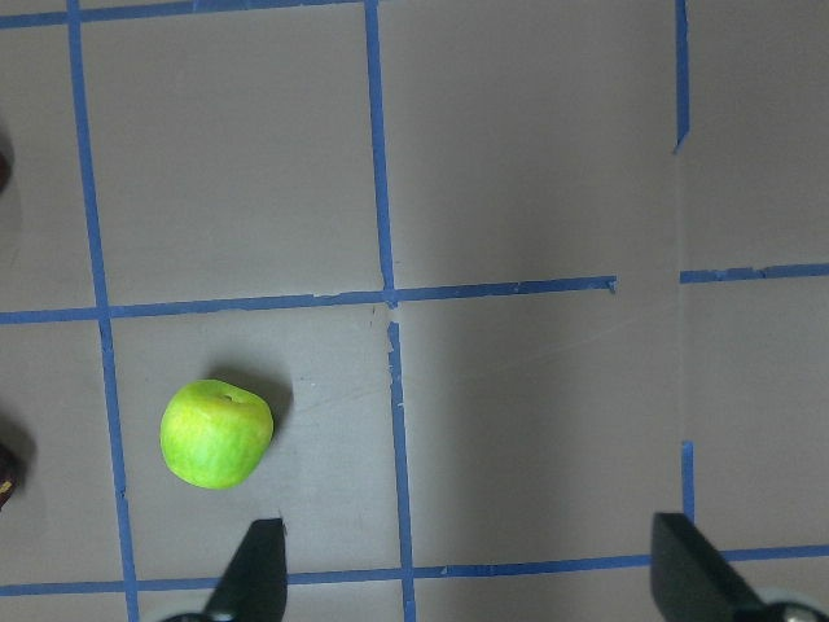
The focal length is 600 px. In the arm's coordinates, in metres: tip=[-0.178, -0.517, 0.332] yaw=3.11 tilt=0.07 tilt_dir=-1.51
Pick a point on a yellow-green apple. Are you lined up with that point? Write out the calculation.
Yellow-green apple: pixel (216, 433)
Spot straight below the gripper: (439, 365)
Offset right in the image ≈ -0.163 m
Offset up in the image ≈ -0.038 m
Image right, in the arm's axes = (cos(yaw), sin(yaw)) = (cos(3.11), sin(3.11)) = (-1.000, 0.032)
Image up, in the arm's axes = (-sin(yaw), cos(yaw)) = (-0.032, -1.000)
Move = offset right × image right + offset up × image up = -0.163 × (-1.000, 0.032) + (-0.038) × (-0.032, -1.000) = (0.164, 0.033) m
New position = tip + move = (-0.178, -0.517) + (0.164, 0.033) = (-0.014, -0.484) m
Distance to move = √(0.164² + 0.033²) = 0.167 m
Lined up (within 0.02 m)? 0.167 ≥ 0.02, so no
